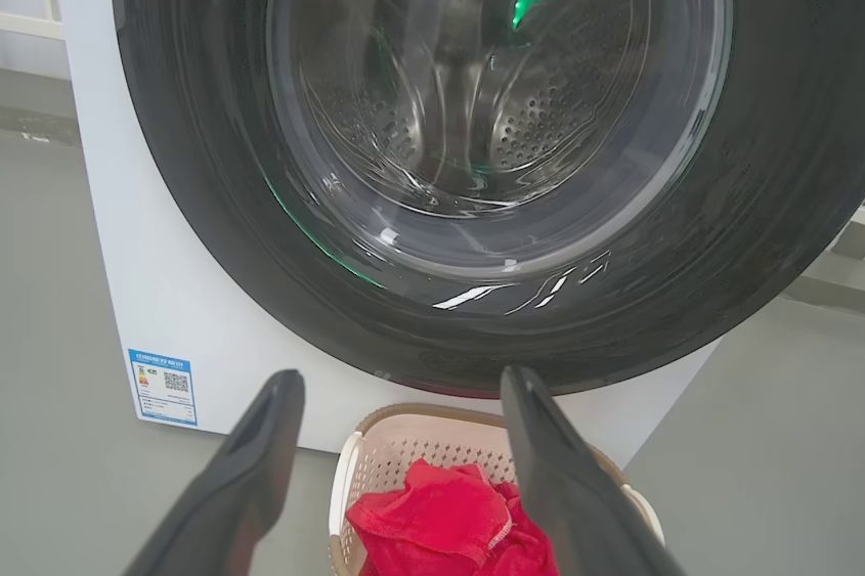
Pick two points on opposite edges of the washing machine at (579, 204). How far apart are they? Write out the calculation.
Physical size ≈ 54.2 cm
Edges: (94, 204), (857, 204)
Size in pixels = 857 − 94 = 763 px
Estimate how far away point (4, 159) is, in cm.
100.6
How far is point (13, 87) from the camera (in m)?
1.099
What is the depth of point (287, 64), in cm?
36.6
